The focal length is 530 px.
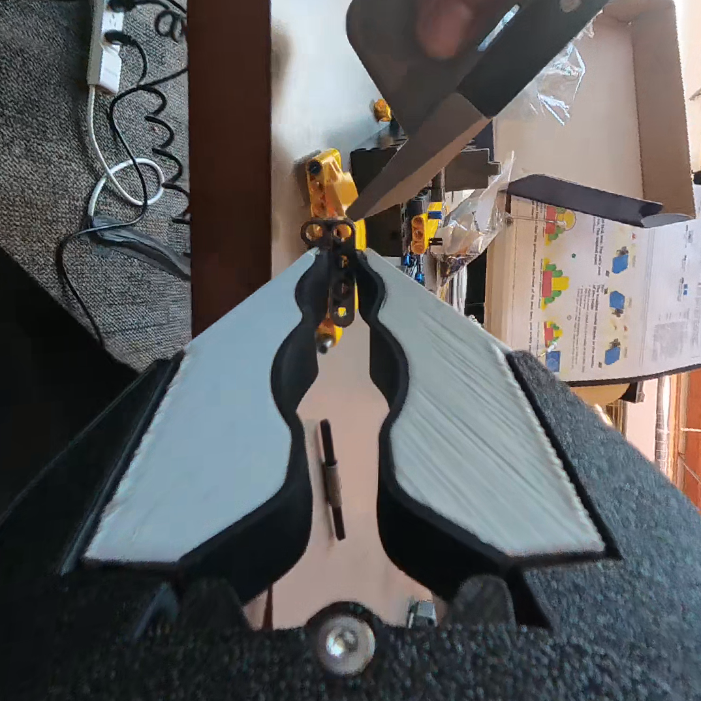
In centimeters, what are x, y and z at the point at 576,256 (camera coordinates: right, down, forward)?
(31.3, -13.2, 71.5)

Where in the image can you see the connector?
(335, 279)

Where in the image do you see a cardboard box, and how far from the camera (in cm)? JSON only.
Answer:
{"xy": [658, 102], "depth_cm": 65.7}

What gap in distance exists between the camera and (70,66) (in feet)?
2.921

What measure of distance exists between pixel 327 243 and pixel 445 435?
78 millimetres

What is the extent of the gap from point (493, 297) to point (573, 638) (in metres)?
0.671

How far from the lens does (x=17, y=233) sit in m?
0.828

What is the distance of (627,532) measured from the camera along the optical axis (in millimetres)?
69

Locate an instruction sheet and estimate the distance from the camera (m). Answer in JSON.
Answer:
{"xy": [624, 286], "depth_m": 0.742}

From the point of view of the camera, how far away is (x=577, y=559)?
6.6 cm

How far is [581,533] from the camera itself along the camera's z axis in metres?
0.069

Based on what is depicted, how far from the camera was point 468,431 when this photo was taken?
3.24 inches

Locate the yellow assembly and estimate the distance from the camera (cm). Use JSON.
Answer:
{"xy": [327, 187], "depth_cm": 20.3}

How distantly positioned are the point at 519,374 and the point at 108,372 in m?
0.169

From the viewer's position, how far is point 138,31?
1008 mm

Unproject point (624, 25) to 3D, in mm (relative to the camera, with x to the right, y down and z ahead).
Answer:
(384, -453, 695)

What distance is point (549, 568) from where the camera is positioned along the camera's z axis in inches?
2.58
